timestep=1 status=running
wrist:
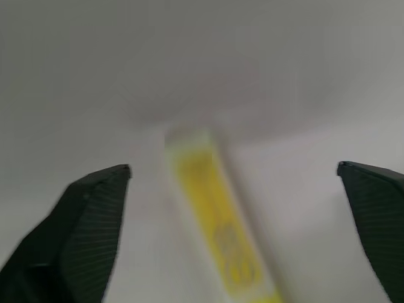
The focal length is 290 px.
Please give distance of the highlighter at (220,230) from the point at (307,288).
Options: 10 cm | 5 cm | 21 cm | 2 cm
5 cm
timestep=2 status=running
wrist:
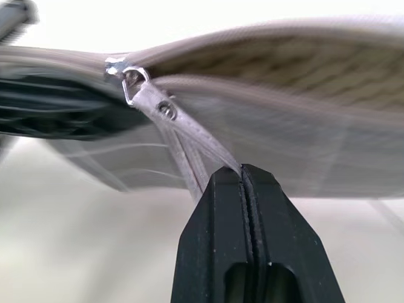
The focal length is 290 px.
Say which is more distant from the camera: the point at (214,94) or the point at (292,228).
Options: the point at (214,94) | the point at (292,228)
the point at (214,94)
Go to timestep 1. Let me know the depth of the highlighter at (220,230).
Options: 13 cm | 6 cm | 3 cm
13 cm
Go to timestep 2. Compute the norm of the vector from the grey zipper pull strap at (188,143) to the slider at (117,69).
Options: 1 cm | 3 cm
3 cm
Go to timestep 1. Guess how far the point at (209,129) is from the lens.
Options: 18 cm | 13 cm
13 cm
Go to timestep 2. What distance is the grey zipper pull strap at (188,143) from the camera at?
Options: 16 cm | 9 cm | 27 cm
9 cm
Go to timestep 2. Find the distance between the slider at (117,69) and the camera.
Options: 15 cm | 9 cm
9 cm
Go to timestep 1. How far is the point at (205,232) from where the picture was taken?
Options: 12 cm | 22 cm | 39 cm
12 cm
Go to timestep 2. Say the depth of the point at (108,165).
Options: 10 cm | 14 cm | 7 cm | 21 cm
14 cm
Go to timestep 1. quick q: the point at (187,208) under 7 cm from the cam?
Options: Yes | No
No
